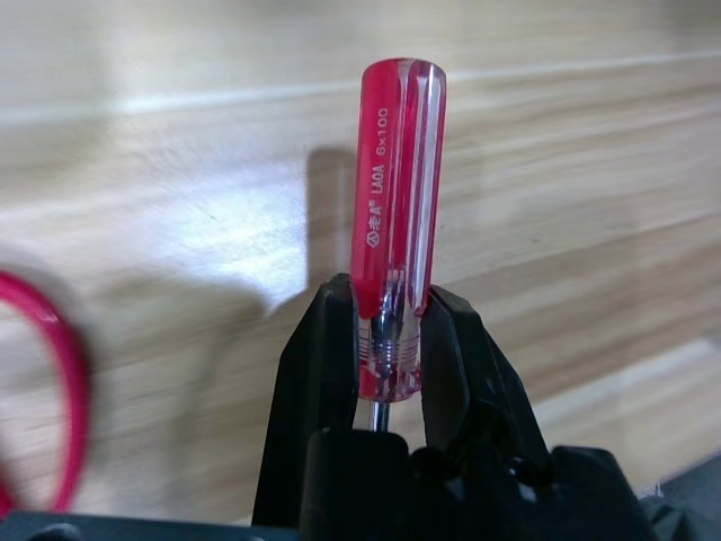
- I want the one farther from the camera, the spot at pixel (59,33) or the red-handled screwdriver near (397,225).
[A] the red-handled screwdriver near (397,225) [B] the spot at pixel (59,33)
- [B]
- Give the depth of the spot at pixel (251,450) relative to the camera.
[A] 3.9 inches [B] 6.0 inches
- [B]
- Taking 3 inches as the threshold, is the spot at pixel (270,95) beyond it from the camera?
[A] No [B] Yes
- [B]
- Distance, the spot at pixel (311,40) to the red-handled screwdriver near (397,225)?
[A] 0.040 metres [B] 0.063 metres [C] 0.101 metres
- [C]
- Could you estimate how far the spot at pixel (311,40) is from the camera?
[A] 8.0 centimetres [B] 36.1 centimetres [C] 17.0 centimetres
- [C]
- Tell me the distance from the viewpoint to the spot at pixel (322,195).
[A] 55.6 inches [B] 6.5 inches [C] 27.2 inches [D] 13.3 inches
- [B]
